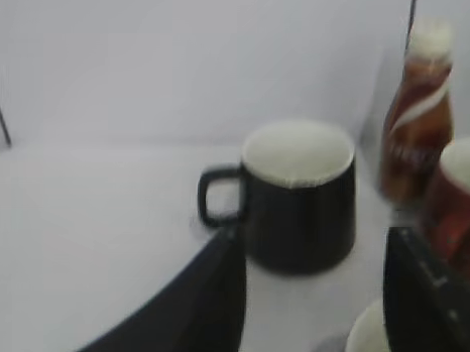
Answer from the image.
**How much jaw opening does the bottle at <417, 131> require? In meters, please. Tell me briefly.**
roughly 0.049 meters

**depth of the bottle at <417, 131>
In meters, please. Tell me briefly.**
The camera is 0.399 meters from the bottle at <417, 131>.

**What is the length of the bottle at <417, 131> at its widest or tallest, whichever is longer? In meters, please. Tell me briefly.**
It measures roughly 0.157 meters.

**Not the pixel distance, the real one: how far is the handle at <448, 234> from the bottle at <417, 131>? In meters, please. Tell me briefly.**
That's roughly 0.105 meters.

